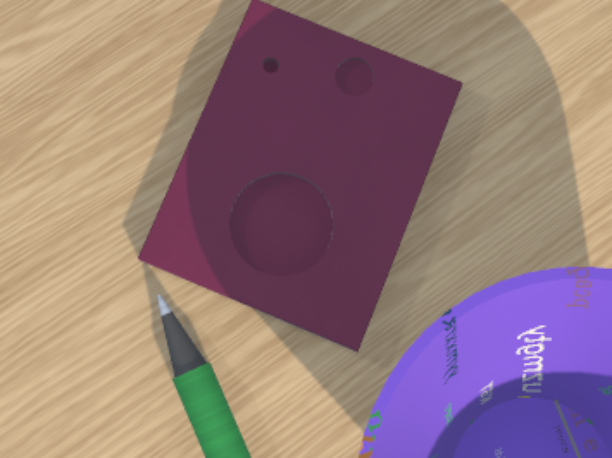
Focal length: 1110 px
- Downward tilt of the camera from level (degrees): 83
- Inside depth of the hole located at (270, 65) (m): 0.005
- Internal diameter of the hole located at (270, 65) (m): 0.007
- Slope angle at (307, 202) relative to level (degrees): 0
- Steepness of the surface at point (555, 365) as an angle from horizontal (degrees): 62
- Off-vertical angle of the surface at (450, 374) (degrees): 28
